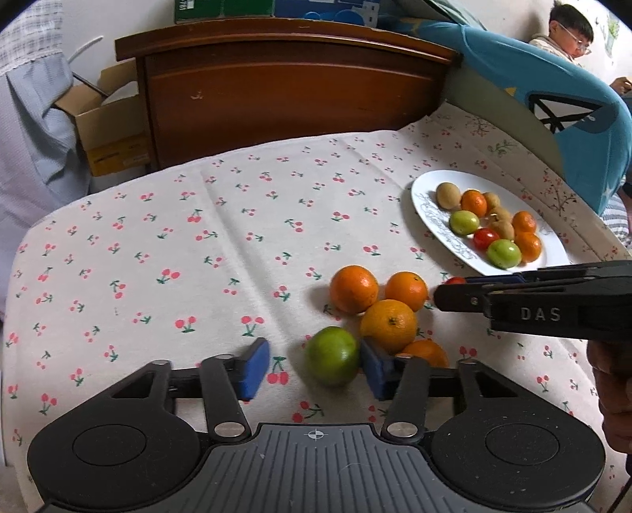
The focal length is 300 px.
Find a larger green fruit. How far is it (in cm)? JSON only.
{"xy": [332, 353], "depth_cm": 14.7}
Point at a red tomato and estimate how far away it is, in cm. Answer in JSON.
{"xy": [484, 236], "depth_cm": 24.0}
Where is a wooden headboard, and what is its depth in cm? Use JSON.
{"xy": [220, 86], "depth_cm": 29.3}
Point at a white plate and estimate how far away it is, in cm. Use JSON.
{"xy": [435, 218], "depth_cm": 26.1}
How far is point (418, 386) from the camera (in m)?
0.081
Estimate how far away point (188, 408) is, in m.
0.136
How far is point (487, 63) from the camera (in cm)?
29.9
